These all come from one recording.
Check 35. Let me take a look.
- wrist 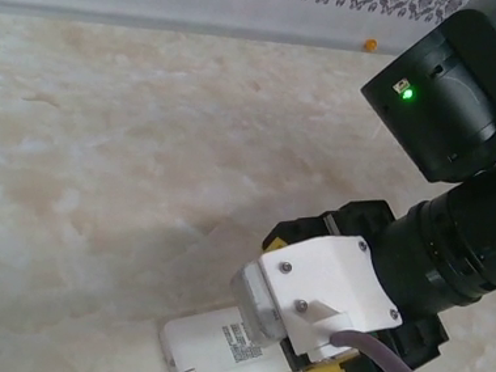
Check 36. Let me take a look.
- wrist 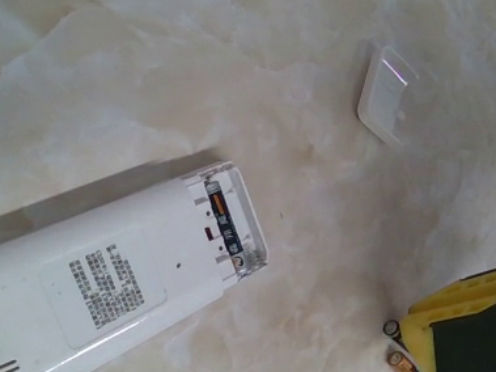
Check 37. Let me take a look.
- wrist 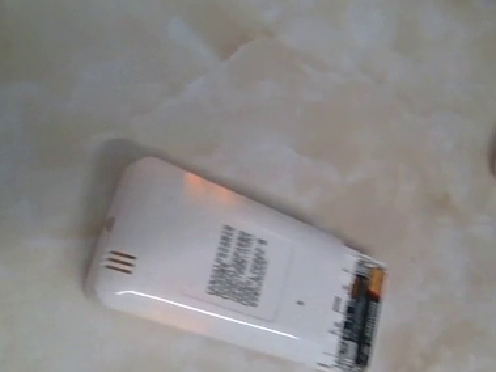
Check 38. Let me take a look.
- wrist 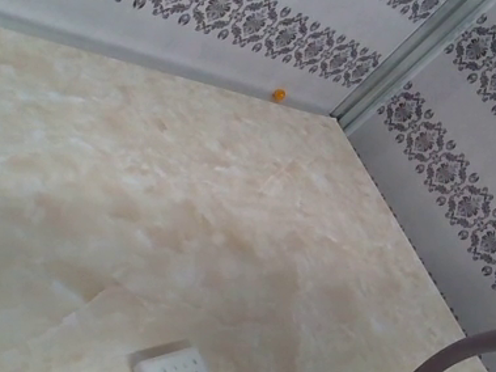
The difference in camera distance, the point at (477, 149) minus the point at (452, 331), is 11 cm.
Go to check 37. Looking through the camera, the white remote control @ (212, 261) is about 18 cm away.
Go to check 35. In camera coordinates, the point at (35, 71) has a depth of 44 cm.
